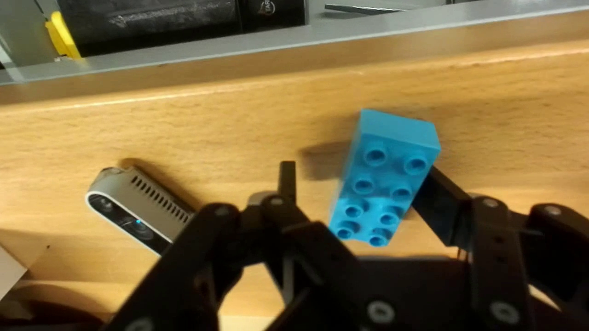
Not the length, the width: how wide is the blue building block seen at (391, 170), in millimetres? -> About 34 millimetres, judging by the image.
